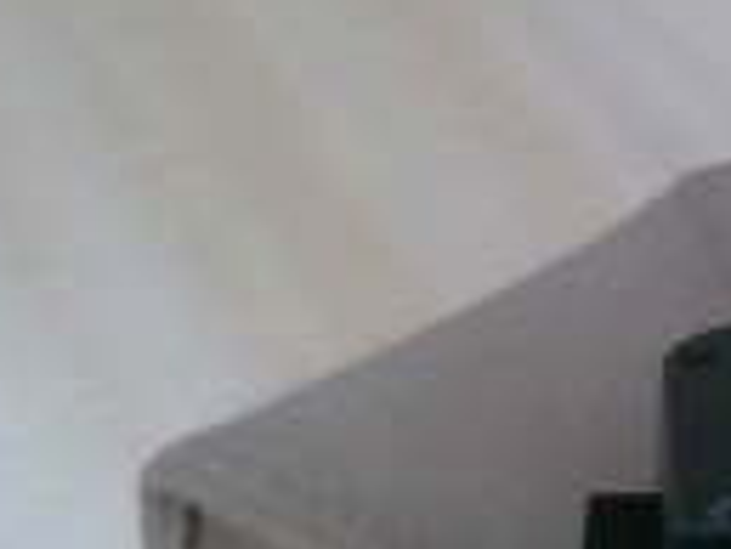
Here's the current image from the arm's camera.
Question: Next: the spot at pixel x=308, y=438 or the spot at pixel x=365, y=48, which is closer to the camera?
Answer: spot at pixel x=308, y=438

Question: Find which of the spot at pixel x=399, y=285 and the spot at pixel x=467, y=432 lies farther from the camera.
Answer: spot at pixel x=399, y=285

Question: Please tell me the depth of the spot at pixel x=76, y=110 as seen from the camera. Report lengths in cm.
Answer: 16.9

Question: Quick check: how far is the spot at pixel x=365, y=48 from the spot at pixel x=399, y=285? Report lengths in cm.
Answer: 3.4

Question: what depth is the spot at pixel x=53, y=495 at
Report lengths in cm.
Answer: 14.9

Question: In this picture, how far from the camera is the spot at pixel x=229, y=240? Report lengths in cm.
Answer: 15.7

